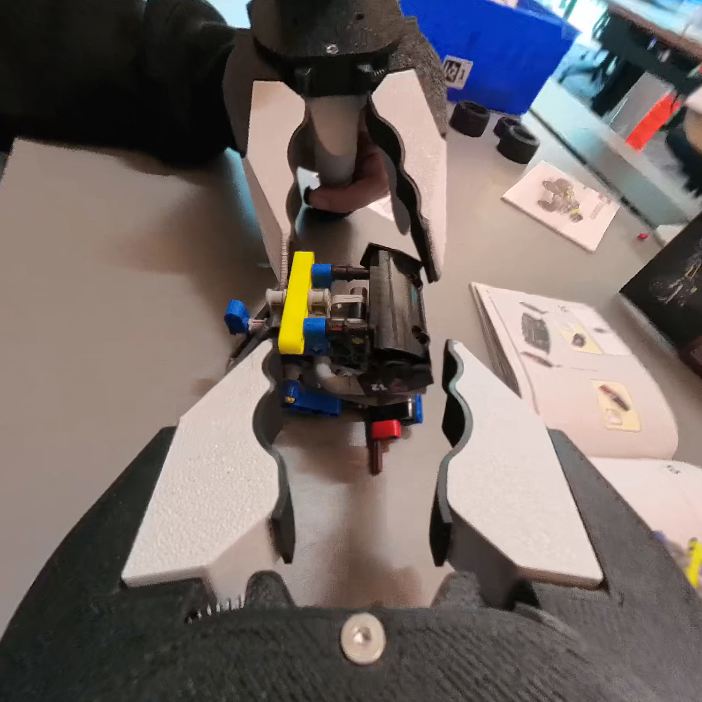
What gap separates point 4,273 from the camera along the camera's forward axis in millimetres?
197

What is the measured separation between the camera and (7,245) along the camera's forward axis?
0.684 feet

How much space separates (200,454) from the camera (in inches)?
3.23

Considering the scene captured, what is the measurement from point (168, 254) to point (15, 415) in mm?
115

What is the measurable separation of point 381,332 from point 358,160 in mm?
157

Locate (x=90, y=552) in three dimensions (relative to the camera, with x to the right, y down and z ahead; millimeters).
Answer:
(-44, 34, 63)

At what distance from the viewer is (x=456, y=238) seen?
1.050ft

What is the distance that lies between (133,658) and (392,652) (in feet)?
0.107

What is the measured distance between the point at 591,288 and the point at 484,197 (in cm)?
13.5

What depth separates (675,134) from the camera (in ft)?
6.401

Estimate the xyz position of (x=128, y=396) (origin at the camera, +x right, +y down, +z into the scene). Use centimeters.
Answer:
(-10.0, 2.1, 17.3)

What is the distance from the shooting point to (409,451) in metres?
0.187

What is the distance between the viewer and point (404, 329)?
0.138 m

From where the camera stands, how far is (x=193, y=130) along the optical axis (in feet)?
0.877

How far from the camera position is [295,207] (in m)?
0.181

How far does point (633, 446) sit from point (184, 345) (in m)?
0.257

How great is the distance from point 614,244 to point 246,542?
45.5 cm

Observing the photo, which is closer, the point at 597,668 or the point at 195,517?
the point at 597,668

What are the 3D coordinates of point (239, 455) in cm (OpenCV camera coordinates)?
(-2.4, 2.3, 8.1)
